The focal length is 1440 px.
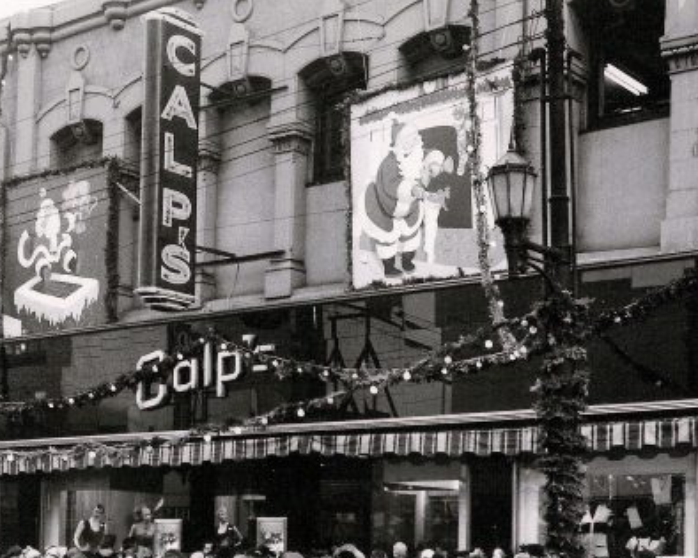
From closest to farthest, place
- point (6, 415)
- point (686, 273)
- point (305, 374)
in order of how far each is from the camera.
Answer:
1. point (686, 273)
2. point (305, 374)
3. point (6, 415)

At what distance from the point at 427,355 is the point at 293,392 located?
8.29 ft

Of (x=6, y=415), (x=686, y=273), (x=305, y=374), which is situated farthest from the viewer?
(x=6, y=415)

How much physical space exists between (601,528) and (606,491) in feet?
1.46

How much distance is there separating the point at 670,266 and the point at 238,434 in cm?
679

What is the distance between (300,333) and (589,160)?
4742 mm

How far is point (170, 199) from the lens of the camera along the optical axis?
20.4 m

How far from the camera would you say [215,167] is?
22.1 metres

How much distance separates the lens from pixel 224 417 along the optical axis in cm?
2095

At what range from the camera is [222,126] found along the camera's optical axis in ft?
73.0

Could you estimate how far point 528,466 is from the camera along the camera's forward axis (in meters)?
17.9

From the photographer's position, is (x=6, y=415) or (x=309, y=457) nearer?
(x=309, y=457)

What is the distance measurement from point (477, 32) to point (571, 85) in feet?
5.17

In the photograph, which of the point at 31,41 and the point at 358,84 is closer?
the point at 358,84

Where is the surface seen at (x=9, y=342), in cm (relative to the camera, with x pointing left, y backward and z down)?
(578, -2425, 108)

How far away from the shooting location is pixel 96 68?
78.2 feet

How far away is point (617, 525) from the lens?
17048mm

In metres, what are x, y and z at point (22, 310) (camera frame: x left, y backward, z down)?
(5.53, -24.12, 0.54)

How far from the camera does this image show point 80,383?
23.0 meters

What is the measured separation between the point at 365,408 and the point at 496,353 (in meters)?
2.42

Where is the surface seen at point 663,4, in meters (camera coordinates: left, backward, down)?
(-3.87, -17.99, -3.38)

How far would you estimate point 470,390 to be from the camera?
18136 mm

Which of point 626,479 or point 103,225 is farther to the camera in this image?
point 103,225
